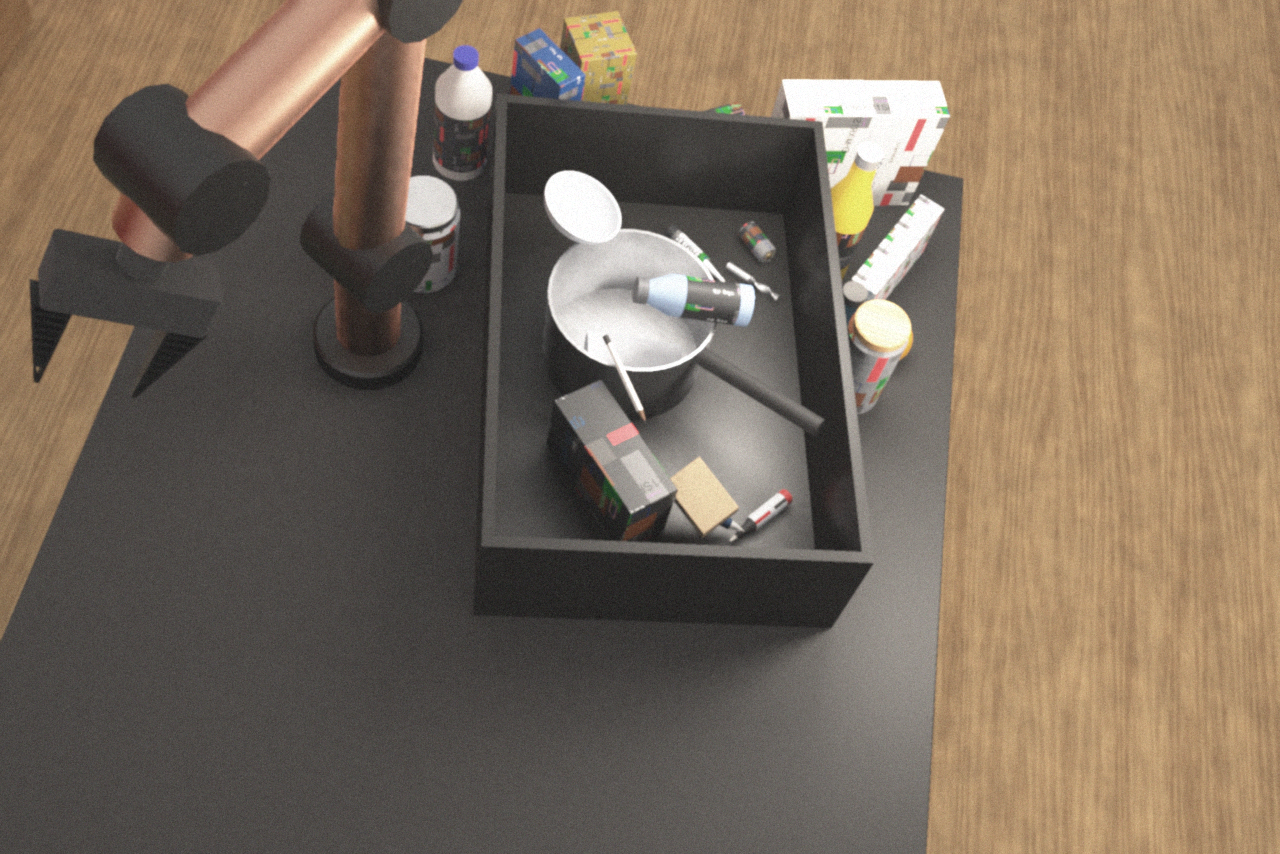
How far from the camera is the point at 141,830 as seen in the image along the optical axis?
142.7 cm

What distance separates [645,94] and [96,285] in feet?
6.824

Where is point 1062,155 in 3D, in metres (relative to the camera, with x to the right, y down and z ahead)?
(0.940, -0.604, 3.268)

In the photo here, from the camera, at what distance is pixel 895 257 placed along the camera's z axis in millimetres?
1815

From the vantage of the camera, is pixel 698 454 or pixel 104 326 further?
pixel 104 326

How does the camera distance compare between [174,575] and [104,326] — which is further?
[104,326]

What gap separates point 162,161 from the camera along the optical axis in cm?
116.2

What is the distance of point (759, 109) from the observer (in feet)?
10.516

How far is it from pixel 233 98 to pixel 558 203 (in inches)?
22.99

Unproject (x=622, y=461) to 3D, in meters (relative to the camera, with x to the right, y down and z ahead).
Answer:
(-0.019, 0.038, 1.601)

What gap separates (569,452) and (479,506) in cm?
13.3

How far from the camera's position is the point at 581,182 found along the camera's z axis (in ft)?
5.716

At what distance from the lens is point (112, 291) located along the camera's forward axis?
1.254m

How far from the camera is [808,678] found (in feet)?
5.285

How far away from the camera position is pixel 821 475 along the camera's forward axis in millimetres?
1680

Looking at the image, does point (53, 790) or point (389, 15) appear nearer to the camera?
point (389, 15)

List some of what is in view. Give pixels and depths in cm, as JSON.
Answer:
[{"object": "box", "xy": [702, 497], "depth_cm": 161.8}, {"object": "bottle", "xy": [462, 117], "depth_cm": 179.6}]

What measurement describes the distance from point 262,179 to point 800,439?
780 millimetres
